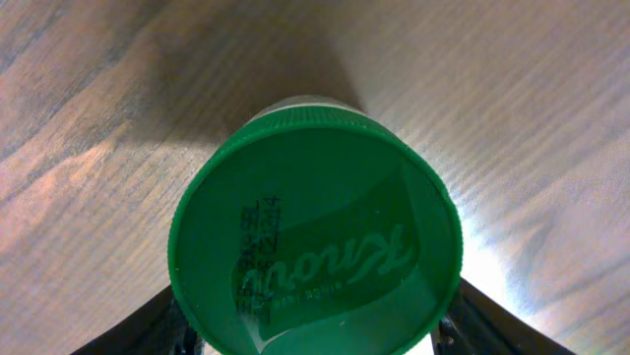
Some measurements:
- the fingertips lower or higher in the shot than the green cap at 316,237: lower
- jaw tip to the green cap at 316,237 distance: 2.8 cm
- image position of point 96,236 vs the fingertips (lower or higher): higher
